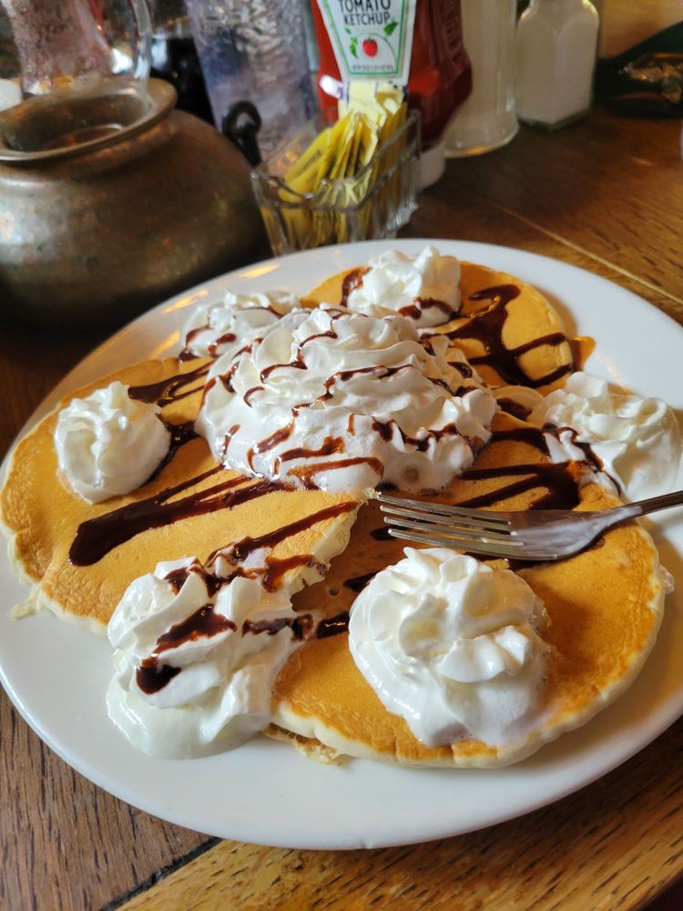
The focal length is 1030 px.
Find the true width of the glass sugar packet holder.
8 cm

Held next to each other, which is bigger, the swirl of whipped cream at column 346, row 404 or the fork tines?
The swirl of whipped cream

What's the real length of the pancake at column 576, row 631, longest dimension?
13 cm

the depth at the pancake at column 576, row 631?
33 cm

